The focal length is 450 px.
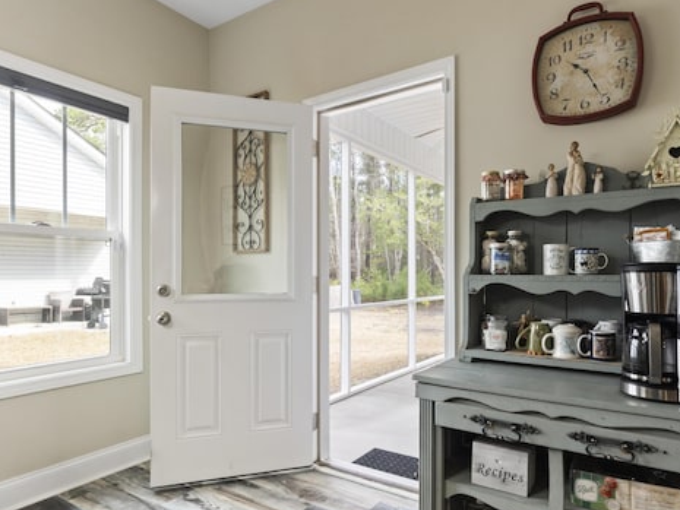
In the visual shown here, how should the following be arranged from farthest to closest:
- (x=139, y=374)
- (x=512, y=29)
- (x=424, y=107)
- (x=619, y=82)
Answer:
(x=424, y=107)
(x=139, y=374)
(x=512, y=29)
(x=619, y=82)

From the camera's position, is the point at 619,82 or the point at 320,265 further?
the point at 320,265

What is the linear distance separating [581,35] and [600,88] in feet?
0.77

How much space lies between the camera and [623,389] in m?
1.21

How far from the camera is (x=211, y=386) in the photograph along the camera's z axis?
240 centimetres

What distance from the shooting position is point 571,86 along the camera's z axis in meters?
1.74

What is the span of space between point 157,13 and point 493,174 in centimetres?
237

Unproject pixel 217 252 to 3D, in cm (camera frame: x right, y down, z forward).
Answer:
(-66, -1, 255)

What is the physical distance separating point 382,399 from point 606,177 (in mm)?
2973

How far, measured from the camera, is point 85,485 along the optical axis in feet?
7.95

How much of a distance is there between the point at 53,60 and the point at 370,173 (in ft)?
9.04

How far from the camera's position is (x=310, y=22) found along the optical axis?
2663 millimetres

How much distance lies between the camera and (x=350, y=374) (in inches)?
165

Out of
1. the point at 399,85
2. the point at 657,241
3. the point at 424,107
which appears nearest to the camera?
the point at 657,241

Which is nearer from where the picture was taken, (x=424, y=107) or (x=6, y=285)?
(x=6, y=285)

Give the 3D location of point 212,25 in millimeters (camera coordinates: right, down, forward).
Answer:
(-830, -1522, 3179)

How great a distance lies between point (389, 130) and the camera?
4.85m

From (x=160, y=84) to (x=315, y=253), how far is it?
144 centimetres

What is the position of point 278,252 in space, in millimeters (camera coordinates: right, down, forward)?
(-331, -12, 2551)

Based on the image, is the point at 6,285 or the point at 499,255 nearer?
the point at 499,255

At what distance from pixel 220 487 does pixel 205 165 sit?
169cm

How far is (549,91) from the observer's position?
1.79 m

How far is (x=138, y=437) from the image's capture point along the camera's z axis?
2755mm
